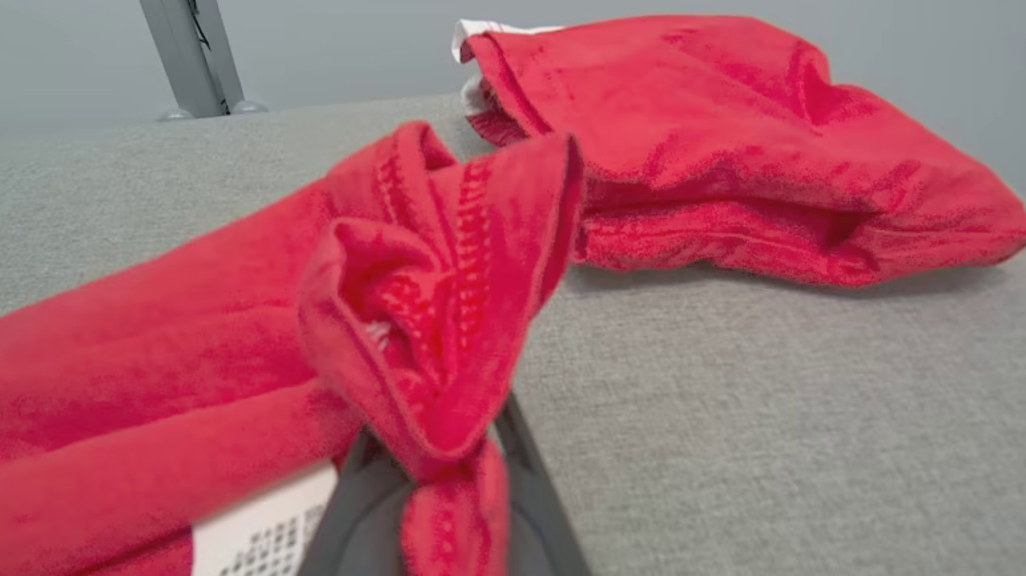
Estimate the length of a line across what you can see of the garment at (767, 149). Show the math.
True size ~ 17.8 cm
Edges: (473, 127), (987, 167)
Size in the image = sqrt((987 - 473)**2 + (167 - 127)**2) = 516 px
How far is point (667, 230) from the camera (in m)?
0.199
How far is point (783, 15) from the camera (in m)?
0.592
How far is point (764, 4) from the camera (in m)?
0.585
